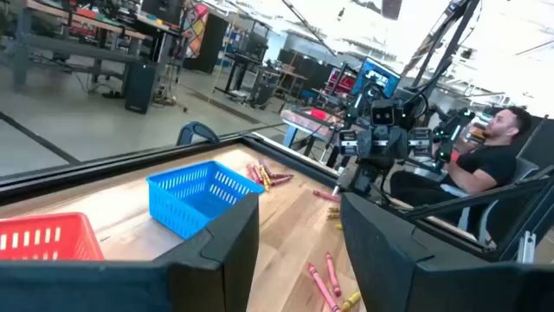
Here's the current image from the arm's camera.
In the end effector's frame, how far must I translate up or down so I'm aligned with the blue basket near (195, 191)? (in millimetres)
The gripper's vertical error to the blue basket near (195, 191), expressed in its own frame, is 154 mm down.
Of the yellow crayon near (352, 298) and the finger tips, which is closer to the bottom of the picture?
The yellow crayon near (352, 298) is closer to the bottom edge than the finger tips.
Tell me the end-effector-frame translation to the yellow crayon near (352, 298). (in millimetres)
Head 87 mm to the right, 245 mm down and 188 mm forward.
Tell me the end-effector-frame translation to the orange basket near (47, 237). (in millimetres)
Head 216 mm to the left, 94 mm down and 110 mm forward.
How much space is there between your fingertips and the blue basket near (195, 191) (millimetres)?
Around 387 mm to the blue basket near (195, 191).
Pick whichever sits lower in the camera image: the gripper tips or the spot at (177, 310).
The spot at (177, 310) is lower in the camera image.
